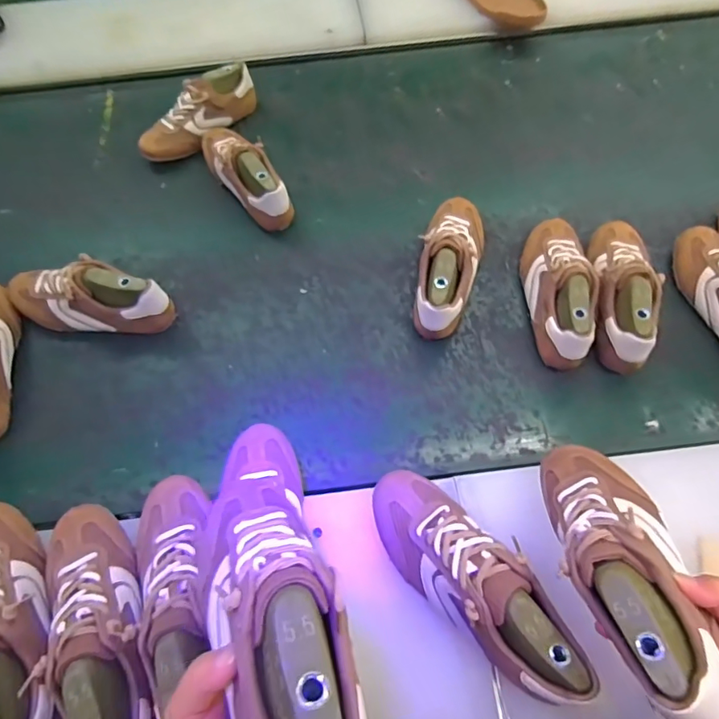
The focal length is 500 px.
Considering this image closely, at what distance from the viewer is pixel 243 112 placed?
2.970ft

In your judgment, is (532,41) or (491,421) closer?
(491,421)

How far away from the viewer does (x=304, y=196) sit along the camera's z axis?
822mm

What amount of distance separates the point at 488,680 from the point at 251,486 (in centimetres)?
28.2

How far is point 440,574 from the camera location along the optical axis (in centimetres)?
44.3

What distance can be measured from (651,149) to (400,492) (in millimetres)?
773

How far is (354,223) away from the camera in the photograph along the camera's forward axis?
796mm

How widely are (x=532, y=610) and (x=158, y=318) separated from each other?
0.561 metres

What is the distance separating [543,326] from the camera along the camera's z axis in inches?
25.13

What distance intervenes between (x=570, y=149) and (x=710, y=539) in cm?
64.9

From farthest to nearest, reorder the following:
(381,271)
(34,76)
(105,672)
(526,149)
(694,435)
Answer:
(34,76) > (526,149) > (381,271) > (694,435) > (105,672)

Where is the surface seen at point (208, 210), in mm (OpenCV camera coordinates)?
(-248, -246, 815)

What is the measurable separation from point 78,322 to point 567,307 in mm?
644

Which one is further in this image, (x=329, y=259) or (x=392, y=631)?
(x=329, y=259)

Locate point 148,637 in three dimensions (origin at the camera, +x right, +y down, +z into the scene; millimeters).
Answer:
(-172, 227, 404)

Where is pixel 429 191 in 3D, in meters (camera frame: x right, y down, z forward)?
(0.116, -0.280, 0.823)

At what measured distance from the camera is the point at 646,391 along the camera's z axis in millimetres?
621

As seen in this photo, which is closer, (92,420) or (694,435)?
(694,435)

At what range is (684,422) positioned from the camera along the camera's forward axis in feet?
1.953

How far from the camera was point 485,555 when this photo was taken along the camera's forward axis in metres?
0.423

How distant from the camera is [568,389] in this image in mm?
637

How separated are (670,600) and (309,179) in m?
0.752

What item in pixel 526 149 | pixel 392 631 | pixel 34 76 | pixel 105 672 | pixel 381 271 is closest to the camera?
pixel 105 672
